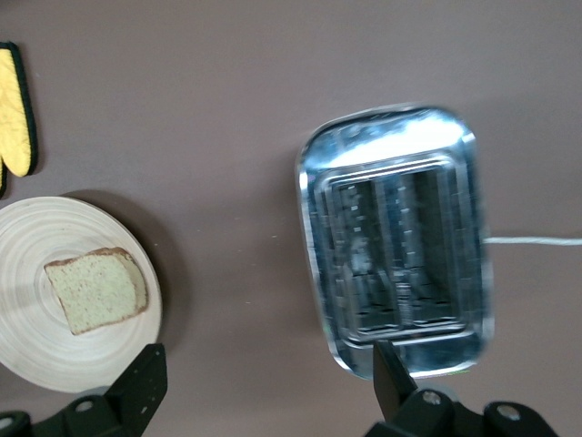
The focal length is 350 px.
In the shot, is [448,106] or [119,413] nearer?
[119,413]

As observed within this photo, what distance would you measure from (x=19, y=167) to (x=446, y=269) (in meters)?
0.58

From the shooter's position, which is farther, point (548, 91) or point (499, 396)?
point (499, 396)

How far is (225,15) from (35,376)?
0.61 m

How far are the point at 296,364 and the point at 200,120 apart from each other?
1.260ft

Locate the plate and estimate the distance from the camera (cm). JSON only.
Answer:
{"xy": [27, 354], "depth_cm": 54.8}

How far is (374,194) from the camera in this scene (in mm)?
310

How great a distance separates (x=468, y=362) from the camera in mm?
322

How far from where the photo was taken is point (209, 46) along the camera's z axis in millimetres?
462

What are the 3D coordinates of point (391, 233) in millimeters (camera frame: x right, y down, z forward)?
(87, 12, 311)

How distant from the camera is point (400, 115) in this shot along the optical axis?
289 mm

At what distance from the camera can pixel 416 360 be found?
12.82 inches

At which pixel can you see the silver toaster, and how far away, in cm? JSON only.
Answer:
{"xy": [395, 246], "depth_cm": 31.2}

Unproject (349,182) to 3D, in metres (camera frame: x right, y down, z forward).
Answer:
(0.049, -0.032, 0.303)

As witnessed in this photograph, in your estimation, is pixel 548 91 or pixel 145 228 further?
pixel 145 228

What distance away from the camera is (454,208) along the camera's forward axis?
1.000ft

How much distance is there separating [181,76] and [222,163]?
0.13 m

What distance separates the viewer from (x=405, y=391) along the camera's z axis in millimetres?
113

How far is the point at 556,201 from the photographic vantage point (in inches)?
17.97
